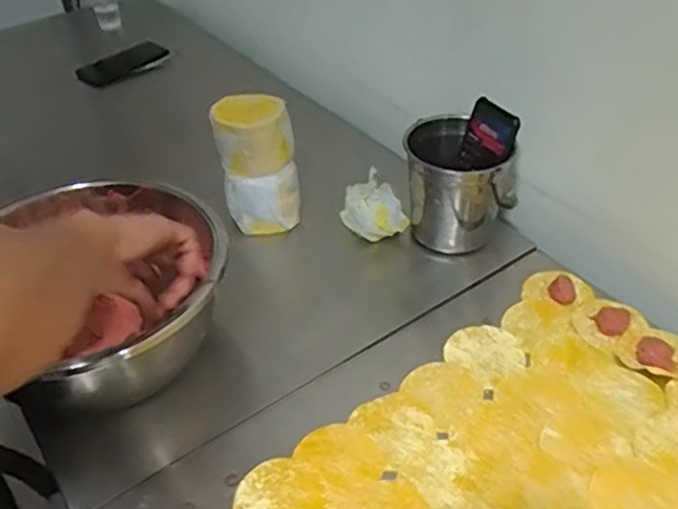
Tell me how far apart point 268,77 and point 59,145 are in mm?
502

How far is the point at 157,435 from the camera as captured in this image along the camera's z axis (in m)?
0.708

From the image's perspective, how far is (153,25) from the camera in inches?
56.88

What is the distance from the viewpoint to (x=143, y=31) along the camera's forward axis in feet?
4.763

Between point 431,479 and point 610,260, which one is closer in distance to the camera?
point 431,479

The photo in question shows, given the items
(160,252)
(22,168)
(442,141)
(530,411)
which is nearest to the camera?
(160,252)

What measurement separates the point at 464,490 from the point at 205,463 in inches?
9.35

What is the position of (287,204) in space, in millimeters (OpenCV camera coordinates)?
(-66, -65, 875)

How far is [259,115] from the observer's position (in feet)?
2.779

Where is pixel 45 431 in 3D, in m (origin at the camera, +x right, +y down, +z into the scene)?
(-0.280, 0.170, 0.654)

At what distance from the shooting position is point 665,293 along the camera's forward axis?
2.859ft

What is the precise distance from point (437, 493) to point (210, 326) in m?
0.298

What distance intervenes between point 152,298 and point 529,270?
448 mm

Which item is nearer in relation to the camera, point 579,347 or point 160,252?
point 160,252

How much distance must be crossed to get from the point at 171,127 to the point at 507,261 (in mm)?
1078

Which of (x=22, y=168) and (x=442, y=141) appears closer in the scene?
(x=442, y=141)

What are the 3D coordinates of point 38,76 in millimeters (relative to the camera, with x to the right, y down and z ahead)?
(-619, -367, 1408)

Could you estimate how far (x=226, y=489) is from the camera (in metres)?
0.610

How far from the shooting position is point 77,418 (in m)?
0.665

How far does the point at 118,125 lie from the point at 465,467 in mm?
1269

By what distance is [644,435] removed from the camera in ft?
2.074

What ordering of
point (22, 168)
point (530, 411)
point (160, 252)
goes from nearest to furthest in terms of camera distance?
point (160, 252), point (530, 411), point (22, 168)

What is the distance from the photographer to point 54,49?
54.78 inches
